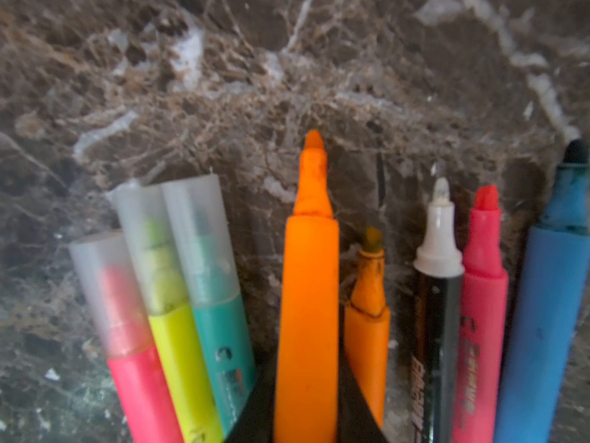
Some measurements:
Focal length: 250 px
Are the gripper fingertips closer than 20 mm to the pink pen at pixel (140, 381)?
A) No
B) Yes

A) No

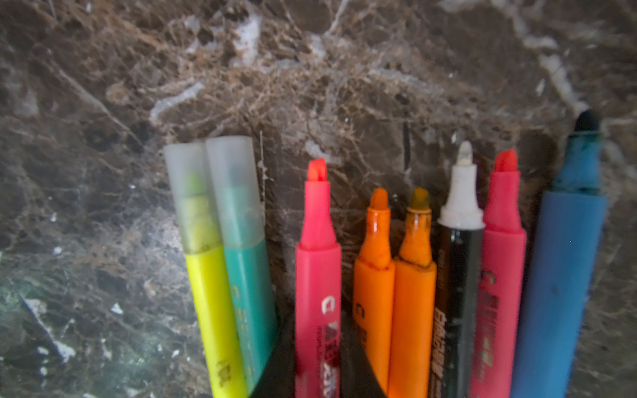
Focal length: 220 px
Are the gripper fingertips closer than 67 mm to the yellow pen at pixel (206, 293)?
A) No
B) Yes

B) Yes

